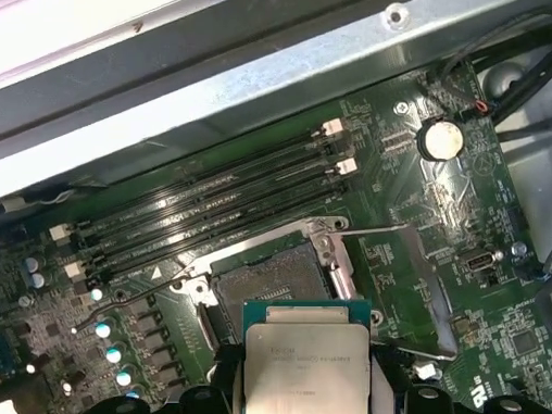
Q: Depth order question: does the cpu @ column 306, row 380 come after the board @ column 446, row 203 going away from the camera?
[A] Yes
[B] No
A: B
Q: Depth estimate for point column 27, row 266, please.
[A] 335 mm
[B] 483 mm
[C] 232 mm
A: C
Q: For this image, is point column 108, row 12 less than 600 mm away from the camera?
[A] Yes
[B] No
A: A
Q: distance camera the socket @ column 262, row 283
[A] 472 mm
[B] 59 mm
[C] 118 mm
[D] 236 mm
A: D
